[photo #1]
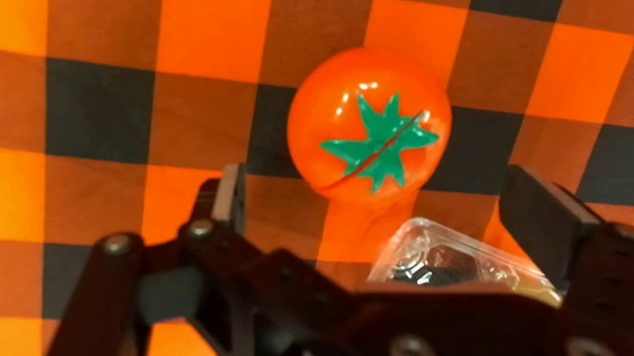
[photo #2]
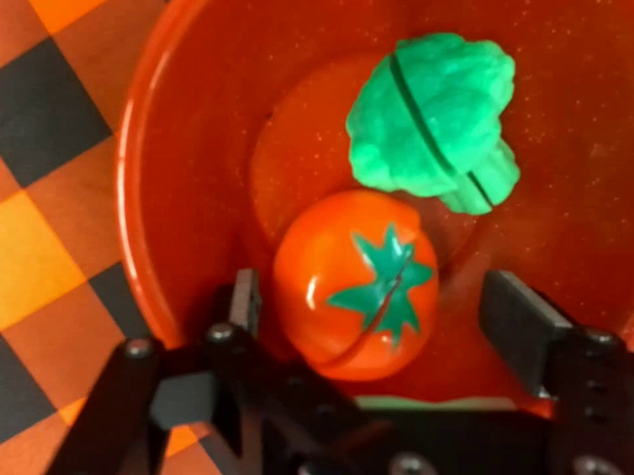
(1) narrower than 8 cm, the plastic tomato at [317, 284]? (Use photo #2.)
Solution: Yes
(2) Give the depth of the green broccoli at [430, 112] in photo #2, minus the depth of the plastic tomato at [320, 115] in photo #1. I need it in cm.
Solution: -2.5 cm
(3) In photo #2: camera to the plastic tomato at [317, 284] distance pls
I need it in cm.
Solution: ~15.5 cm
